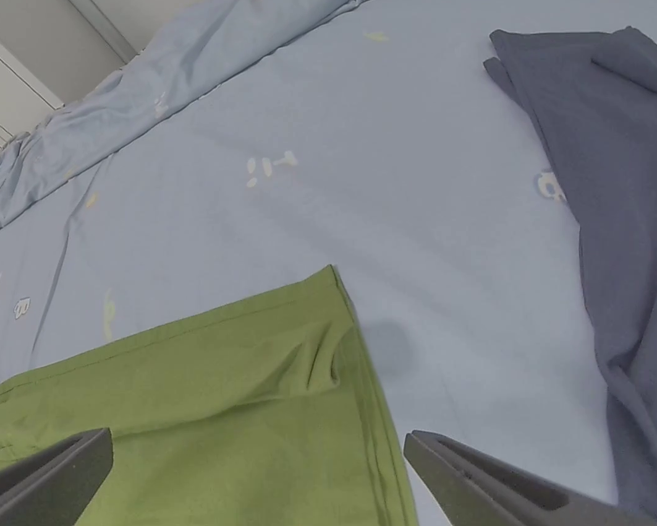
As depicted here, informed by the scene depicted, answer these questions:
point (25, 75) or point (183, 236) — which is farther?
point (25, 75)

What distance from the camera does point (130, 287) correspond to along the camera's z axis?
25.6cm

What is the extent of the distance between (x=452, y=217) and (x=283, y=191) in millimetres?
129

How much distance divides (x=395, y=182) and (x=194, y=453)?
21.9 centimetres

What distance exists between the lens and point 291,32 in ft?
1.328

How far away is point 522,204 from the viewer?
0.622ft

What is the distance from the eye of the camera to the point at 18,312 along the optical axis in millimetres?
311

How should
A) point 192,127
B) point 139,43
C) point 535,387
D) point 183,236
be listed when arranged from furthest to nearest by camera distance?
1. point 139,43
2. point 192,127
3. point 183,236
4. point 535,387

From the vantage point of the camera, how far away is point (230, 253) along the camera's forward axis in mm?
238

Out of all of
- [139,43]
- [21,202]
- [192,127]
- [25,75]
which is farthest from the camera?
[139,43]

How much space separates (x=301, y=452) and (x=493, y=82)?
12.23 inches

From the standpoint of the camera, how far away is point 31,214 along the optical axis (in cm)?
47.7

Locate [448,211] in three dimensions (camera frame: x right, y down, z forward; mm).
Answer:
(76, -32, 202)

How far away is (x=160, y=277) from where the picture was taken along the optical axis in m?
0.250

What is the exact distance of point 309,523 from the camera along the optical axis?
0.126 meters

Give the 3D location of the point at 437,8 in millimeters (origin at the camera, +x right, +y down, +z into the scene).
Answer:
(153, -317, 346)

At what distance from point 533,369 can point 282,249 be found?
0.168 m

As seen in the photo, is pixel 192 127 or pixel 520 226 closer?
pixel 520 226

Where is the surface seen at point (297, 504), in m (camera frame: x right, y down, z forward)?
(-0.010, 0.117, 0.132)

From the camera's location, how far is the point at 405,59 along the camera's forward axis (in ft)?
0.990

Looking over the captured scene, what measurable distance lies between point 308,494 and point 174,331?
0.145 m

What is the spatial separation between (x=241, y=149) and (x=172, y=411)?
0.249 m
